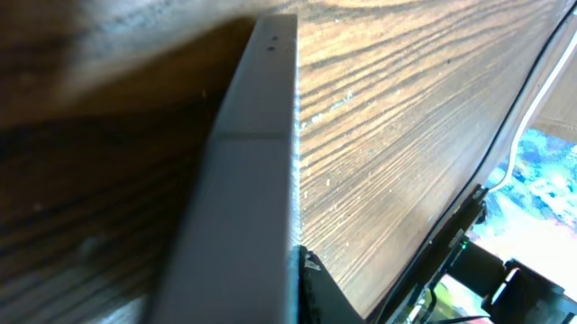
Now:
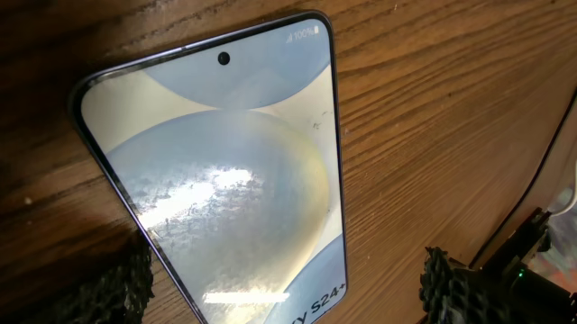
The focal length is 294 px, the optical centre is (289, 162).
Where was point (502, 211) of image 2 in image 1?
[456, 188]
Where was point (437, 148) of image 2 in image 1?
[426, 123]
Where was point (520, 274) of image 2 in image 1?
[463, 246]
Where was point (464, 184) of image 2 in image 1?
[437, 163]
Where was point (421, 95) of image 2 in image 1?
[426, 57]
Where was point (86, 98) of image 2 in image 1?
out of view
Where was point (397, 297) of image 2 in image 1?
[364, 279]
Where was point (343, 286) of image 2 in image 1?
hidden
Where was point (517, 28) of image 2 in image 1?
out of view
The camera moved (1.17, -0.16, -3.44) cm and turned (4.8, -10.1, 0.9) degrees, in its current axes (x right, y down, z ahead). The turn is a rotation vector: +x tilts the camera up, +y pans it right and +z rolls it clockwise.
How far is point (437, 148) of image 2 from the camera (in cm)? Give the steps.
In image 1: (426, 123)
Lens distortion: small
With the camera's turn undone = (426, 123) rotated by (-4.8, 10.1, -0.9) degrees = (493, 142)
Parallax in x = 493 - 437 = 56 px
Pixels from centre = 493 - 289 = 204 px
Depth = (focal length · move right - pixels from centre · move ahead) / parallax = (294 · 1.17 - 204 · (-3.44)) / 56 = (343.98 - (-701.76)) / 56 = 1045.74 / 56 = 18.7 cm
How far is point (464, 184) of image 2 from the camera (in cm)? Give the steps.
In image 1: (437, 163)
Lens distortion: small
With the camera's turn undone = (437, 163) rotated by (-4.8, 10.1, -0.9) degrees = (510, 186)
Parallax in x = 510 - 464 = 46 px
Pixels from centre = 510 - 289 = 221 px
Depth = (focal length · move right - pixels from centre · move ahead) / parallax = (294 · 1.17 - 221 · (-3.44)) / 46 = (343.98 - (-760.24)) / 46 = 1104.22 / 46 = 24.0 cm
